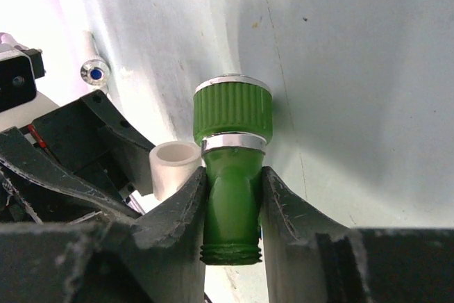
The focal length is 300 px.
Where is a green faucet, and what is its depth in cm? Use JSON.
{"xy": [232, 99], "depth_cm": 12.6}
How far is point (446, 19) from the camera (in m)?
0.08
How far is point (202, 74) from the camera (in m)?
0.20
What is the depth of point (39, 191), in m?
0.20
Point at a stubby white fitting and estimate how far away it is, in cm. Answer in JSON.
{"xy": [175, 156], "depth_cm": 22.1}
